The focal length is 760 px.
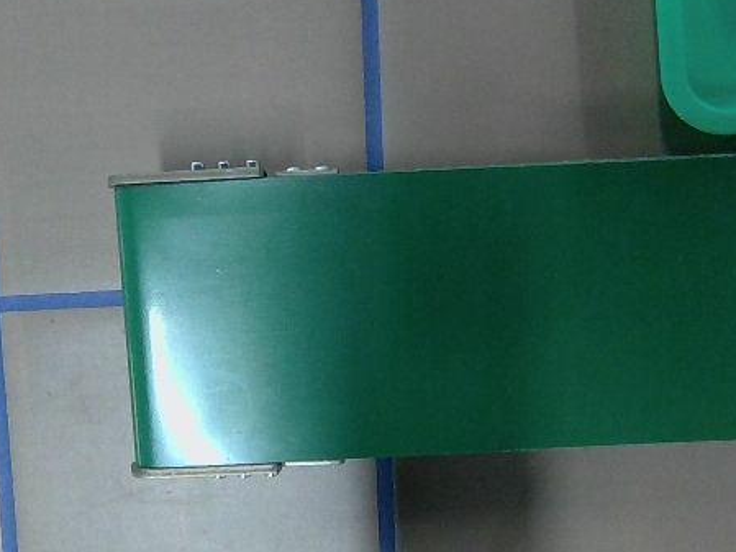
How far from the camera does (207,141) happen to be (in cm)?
46.0

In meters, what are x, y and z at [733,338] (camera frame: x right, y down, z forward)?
(0.189, 0.032, 0.397)

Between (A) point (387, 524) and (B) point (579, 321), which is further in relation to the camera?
(A) point (387, 524)

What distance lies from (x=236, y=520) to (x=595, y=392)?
23.3cm

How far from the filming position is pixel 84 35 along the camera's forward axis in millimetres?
456

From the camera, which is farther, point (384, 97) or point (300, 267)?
point (384, 97)

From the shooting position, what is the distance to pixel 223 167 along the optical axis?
397 mm

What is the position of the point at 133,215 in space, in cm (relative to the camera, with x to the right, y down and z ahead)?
(-12.1, -3.1, 39.0)

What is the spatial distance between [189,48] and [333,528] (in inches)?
12.10

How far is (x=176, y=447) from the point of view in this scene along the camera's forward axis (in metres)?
0.392

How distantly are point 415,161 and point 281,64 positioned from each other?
0.324ft

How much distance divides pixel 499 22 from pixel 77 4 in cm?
25.1

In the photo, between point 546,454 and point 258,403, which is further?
point 546,454

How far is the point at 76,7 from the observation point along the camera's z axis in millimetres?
456

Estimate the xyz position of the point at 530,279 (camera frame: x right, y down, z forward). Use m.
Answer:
(0.083, 0.002, 0.394)

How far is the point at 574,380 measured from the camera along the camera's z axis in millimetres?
396

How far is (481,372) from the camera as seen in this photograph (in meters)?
0.395

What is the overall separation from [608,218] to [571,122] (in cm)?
9.4

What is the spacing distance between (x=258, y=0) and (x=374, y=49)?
0.246ft

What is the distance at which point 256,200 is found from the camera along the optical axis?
1.280ft

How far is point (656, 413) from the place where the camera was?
1.303 feet
